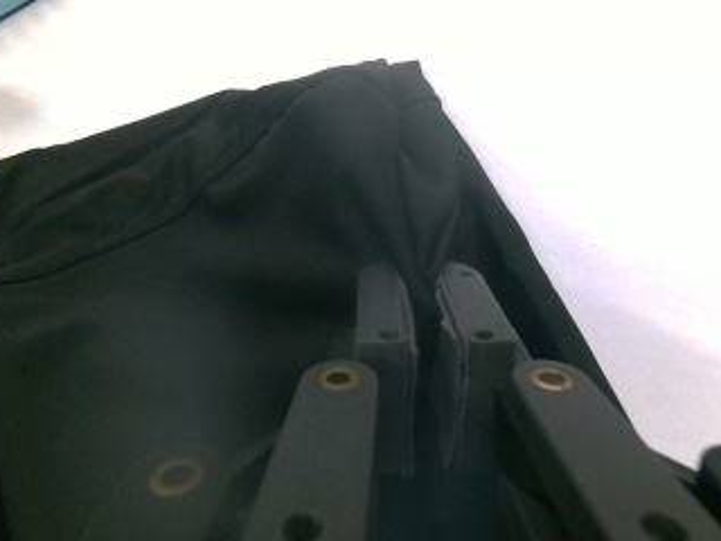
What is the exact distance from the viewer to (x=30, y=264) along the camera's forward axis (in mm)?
185

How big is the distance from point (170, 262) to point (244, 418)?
6.9 cm

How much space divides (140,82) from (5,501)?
208 millimetres

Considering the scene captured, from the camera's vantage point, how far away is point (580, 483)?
0.170 ft

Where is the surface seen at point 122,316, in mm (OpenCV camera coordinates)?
(-80, 16, 167)

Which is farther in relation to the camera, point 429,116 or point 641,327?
point 429,116

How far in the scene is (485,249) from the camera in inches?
6.34

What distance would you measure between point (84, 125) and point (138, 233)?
0.105 m

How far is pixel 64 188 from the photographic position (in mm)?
205

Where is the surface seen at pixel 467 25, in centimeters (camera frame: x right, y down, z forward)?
(5.3, -12.0, 23.8)

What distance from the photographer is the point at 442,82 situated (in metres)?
0.218

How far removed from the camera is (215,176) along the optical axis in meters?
0.188

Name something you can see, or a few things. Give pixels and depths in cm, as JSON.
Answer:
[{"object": "black fabric", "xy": [174, 280], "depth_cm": 17.1}]

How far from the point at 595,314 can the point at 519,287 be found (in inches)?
1.05

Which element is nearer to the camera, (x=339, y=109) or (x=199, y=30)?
(x=339, y=109)

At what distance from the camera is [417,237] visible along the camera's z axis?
5.80 inches

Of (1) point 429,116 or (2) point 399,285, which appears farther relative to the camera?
(1) point 429,116

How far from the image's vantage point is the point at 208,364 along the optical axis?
0.490 ft
